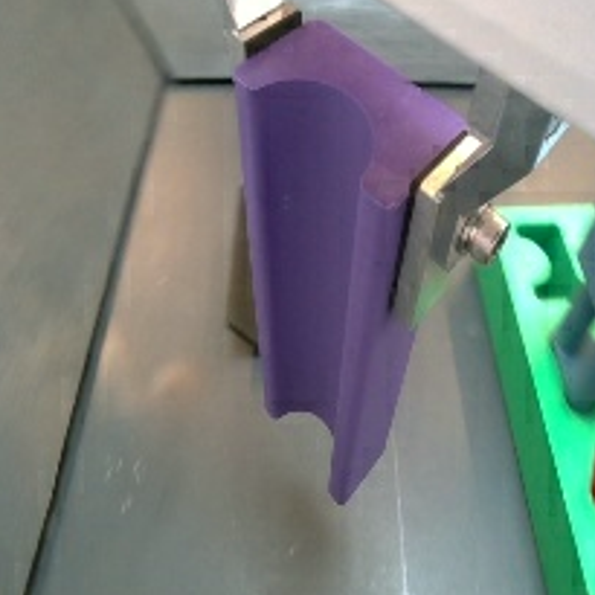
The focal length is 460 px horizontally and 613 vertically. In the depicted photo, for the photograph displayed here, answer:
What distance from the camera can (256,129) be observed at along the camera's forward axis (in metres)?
0.145

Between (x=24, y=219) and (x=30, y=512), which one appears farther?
(x=24, y=219)

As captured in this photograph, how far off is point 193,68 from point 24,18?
18.0 cm

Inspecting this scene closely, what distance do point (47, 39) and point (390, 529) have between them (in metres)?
0.460

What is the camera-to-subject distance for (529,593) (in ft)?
0.955

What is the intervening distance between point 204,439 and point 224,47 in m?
0.369

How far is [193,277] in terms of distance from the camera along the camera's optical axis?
0.424 m

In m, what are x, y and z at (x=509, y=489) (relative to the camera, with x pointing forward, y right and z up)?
(0.323, 0.154, -0.105)

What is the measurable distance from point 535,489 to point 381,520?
0.107 metres

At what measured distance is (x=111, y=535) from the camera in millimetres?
318

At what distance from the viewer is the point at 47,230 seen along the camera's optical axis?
0.388 meters

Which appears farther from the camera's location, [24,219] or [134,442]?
[24,219]

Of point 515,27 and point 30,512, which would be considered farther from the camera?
point 30,512

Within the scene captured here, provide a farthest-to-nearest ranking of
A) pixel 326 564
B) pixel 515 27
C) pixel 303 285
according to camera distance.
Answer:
pixel 326 564 → pixel 303 285 → pixel 515 27

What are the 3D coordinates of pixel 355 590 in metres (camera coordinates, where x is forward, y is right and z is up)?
(0.296, 0.039, -0.146)

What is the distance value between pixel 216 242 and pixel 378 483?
22.8 cm

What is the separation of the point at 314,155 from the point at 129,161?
0.377 metres

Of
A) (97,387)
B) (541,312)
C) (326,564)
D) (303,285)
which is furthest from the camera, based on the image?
(97,387)

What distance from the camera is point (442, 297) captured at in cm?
40.4

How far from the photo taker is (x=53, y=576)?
30.6 centimetres

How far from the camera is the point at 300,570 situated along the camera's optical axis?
303 mm

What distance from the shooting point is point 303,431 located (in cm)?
35.0

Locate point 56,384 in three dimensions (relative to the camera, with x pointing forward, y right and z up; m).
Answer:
(0.350, -0.185, -0.050)
